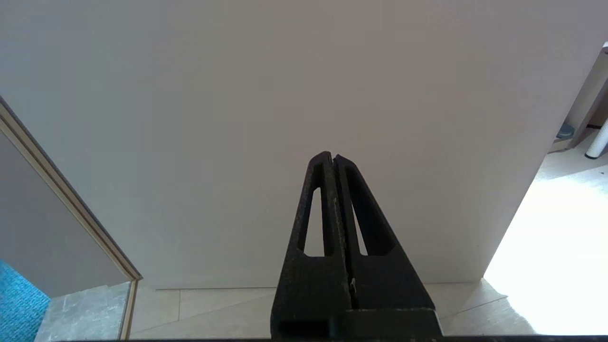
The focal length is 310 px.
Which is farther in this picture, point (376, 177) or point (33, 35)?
point (376, 177)

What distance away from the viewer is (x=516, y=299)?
0.825 metres

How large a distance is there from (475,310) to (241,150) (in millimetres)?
741

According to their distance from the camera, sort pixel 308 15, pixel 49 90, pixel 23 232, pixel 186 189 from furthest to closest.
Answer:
pixel 23 232 → pixel 186 189 → pixel 49 90 → pixel 308 15

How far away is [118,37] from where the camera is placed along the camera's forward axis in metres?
0.426

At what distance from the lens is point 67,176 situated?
1.985 ft

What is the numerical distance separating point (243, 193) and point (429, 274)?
0.535 m

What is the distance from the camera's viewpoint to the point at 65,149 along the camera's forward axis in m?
0.559

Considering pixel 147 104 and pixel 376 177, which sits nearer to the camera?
pixel 147 104

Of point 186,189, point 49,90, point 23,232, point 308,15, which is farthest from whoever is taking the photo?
point 23,232

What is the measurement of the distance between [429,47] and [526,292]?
771 mm

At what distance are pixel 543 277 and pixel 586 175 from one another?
0.498 metres

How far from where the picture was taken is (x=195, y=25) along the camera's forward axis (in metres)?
0.414

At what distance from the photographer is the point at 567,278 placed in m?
0.853

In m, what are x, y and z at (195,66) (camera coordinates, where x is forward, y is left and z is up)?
(0.452, 0.157, 0.163)

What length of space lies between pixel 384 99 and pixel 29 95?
56.0 cm

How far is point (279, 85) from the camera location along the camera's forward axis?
1.545ft

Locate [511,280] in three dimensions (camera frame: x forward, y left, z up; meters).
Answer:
(0.860, -0.584, -0.287)

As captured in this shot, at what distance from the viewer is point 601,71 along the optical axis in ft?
3.546

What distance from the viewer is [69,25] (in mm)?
416

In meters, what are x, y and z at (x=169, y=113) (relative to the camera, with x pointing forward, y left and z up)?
(0.506, 0.218, 0.105)

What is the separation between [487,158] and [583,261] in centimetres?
63.3

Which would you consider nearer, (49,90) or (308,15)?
(308,15)
